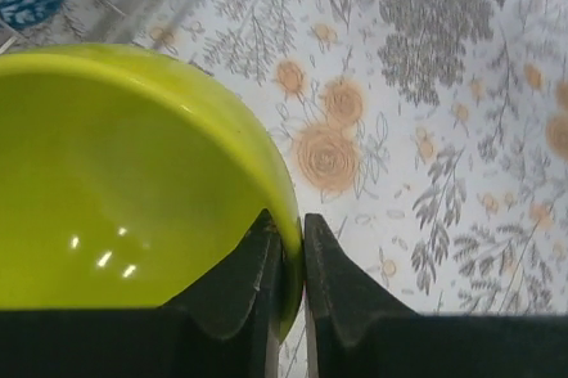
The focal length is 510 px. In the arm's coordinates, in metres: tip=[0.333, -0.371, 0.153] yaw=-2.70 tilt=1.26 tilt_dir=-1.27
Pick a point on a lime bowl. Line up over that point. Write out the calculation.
Lime bowl: pixel (73, 176)
Where the gripper would land: (197, 276)
Gap right in the picture ≈ -0.063 m
Gap up in the picture ≈ 0.019 m
Picture right, in the arm's axes = (cos(yaw), sin(yaw)) = (cos(-2.70), sin(-2.70)) = (-0.904, -0.427)
Picture up, in the arm's axes = (-sin(yaw), cos(yaw)) = (0.427, -0.904)
Move = gap right × picture right + gap up × picture up = -0.063 × (-0.904, -0.427) + 0.019 × (0.427, -0.904) = (0.065, 0.010) m
New position = tip + move = (0.333, -0.371) + (0.065, 0.010) = (0.398, -0.361) m
Distance to move = √(0.065² + 0.010²) = 0.066 m
Already lined up (within 0.02 m)? 0.066 ≥ 0.02, so no
